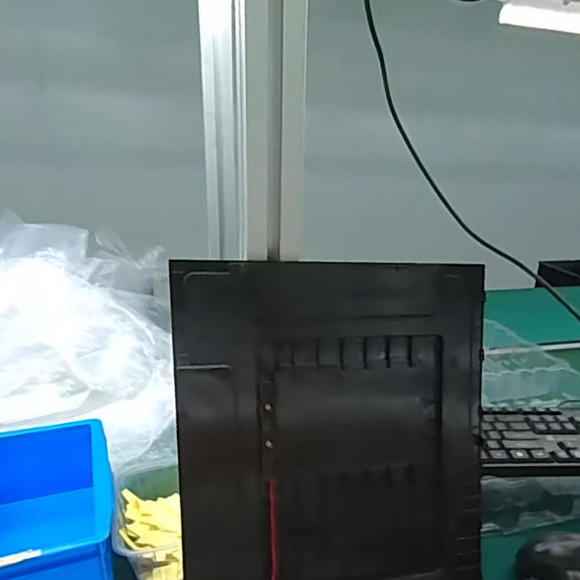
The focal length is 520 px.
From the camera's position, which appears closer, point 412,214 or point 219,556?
point 219,556

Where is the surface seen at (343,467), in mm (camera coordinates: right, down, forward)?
(42, 141, 393)

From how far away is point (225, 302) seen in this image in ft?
1.217

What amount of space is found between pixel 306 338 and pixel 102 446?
266 mm

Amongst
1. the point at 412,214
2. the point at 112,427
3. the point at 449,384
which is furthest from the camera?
the point at 412,214

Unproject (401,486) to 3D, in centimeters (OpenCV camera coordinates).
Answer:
(9.1, 16.1, 39.9)

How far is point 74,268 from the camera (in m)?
0.833

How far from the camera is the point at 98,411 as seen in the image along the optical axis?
2.416 ft

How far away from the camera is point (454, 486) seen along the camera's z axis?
15.93 inches

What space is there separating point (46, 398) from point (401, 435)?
21.35 inches

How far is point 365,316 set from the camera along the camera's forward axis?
391 millimetres

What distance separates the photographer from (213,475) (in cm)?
37.0

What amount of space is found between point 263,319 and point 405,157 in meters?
0.463

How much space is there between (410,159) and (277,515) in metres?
0.542

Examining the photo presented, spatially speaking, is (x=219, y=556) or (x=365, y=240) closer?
(x=219, y=556)

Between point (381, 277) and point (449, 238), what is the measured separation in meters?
0.417

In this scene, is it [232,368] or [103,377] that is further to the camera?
[103,377]

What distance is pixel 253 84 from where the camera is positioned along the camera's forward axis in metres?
0.354

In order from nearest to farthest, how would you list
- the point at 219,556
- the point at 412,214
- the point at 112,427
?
1. the point at 219,556
2. the point at 112,427
3. the point at 412,214

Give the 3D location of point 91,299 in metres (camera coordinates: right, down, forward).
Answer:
(-0.289, 0.019, 0.804)

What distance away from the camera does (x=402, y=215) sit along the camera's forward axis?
2.571 feet

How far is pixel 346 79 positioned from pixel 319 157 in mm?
110

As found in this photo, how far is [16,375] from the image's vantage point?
76.4 cm
